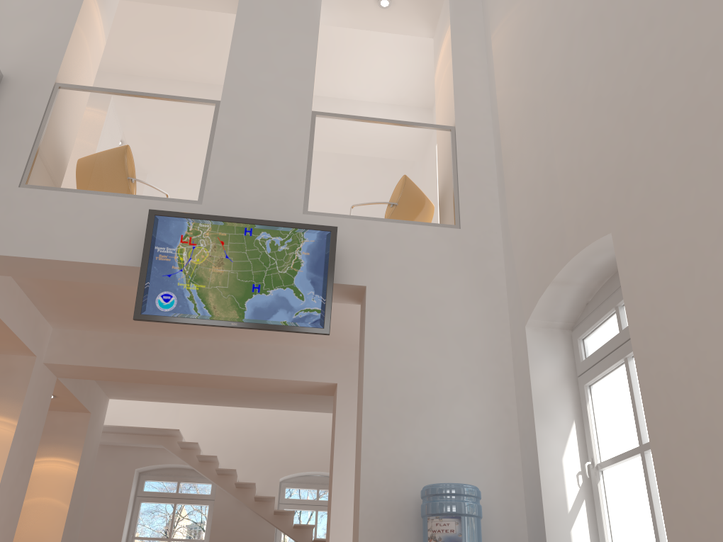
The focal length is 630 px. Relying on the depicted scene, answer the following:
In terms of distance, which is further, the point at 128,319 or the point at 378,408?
the point at 128,319

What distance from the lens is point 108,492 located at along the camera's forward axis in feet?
32.2

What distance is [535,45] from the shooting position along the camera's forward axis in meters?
4.80

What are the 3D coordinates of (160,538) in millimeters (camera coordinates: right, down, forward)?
(-3166, 4221, 9901)

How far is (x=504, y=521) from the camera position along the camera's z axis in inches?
164

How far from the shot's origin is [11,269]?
4782 mm

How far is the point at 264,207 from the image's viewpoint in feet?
16.6

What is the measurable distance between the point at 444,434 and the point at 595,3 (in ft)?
9.65

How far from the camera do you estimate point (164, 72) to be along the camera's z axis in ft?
27.4

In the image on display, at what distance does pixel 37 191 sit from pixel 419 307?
3.09m

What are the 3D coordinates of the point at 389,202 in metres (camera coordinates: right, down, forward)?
(0.23, -0.58, 5.26)

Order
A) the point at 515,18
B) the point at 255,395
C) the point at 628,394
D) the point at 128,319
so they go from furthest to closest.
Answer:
the point at 255,395 > the point at 128,319 > the point at 515,18 > the point at 628,394

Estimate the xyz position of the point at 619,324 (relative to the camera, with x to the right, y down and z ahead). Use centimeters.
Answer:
(158, 33, 386)

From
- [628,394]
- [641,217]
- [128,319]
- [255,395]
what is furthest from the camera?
[255,395]

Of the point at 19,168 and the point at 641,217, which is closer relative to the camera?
the point at 641,217

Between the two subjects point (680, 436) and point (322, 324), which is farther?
point (322, 324)

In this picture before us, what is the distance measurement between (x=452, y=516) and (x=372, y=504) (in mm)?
609

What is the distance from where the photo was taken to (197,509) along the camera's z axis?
11.8m

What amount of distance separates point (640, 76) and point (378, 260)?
236cm

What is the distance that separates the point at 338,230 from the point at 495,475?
218 cm

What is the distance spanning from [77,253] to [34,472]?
4.81 metres

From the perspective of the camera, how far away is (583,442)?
4163 mm

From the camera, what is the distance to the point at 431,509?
3.78m
